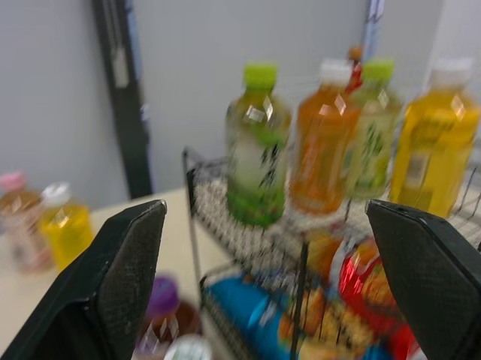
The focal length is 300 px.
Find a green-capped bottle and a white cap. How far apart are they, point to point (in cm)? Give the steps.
Green-capped bottle: pixel (258, 118), depth: about 26.1 cm
White cap: pixel (57, 194), depth: about 37.6 cm
Difference across the image: about 26.1 cm
Depth difference = 37.6 - 26.1 = 11.5 cm
Distance = sqrt(difference across the image^2 + depth difference^2) = sqrt(26.1^2 + 11.5^2) = 28.5 cm
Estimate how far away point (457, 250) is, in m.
0.07
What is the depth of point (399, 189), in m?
0.30
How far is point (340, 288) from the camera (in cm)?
31.6
